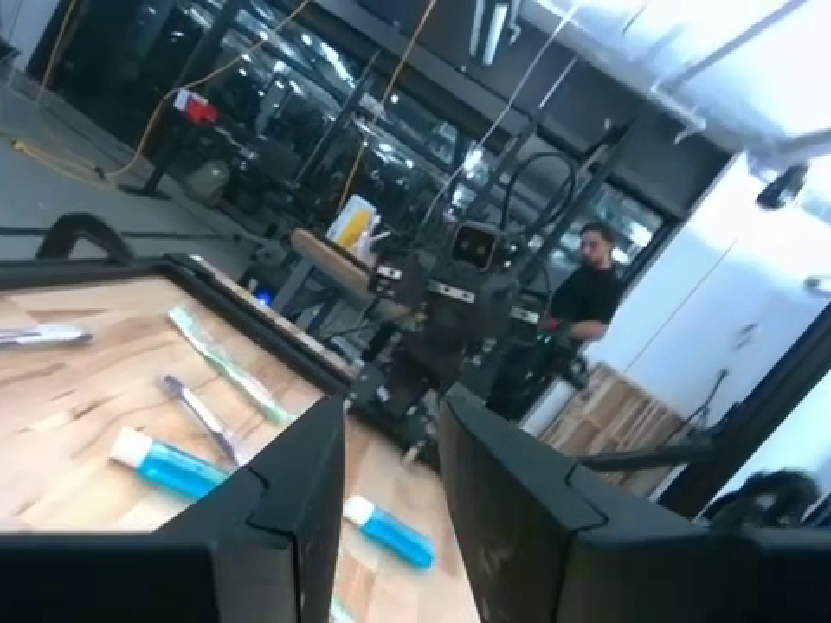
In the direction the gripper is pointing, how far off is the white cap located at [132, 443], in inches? Approx. 9 in.
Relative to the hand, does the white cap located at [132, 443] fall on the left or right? The answer is left.
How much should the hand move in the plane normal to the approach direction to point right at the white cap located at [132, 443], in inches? Go 6 in to the left and 6 in down.
